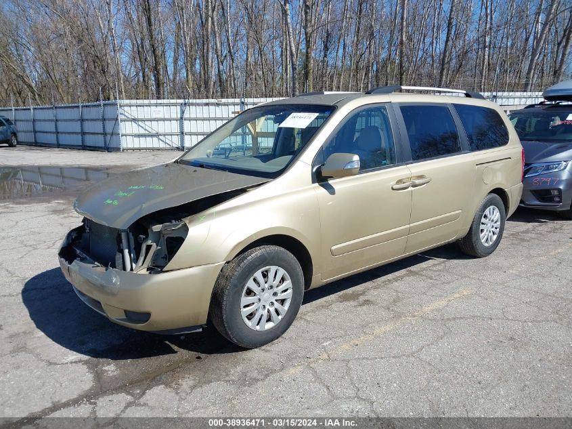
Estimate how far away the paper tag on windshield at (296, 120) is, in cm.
405.5
